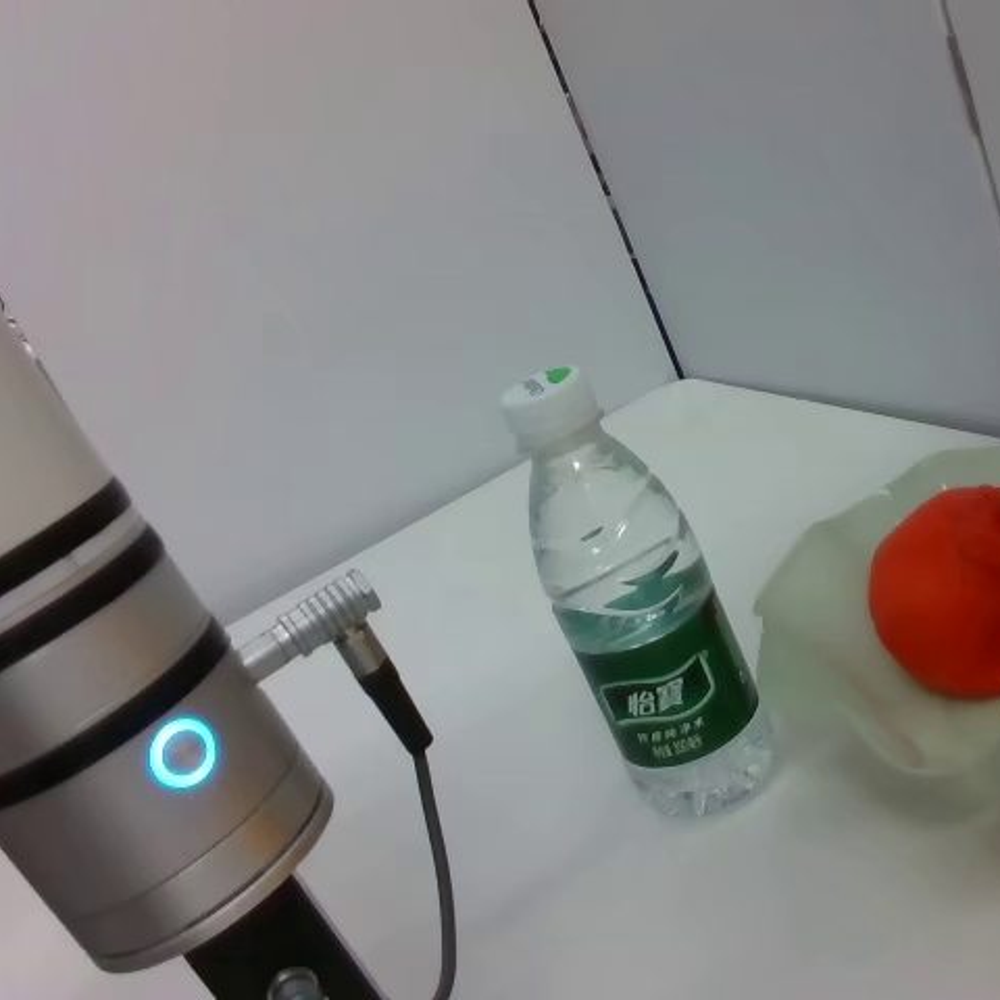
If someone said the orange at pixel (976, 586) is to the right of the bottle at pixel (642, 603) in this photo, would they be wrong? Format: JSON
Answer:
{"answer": "no"}
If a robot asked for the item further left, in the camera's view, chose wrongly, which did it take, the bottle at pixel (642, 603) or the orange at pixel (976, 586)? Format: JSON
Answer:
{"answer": "the orange"}
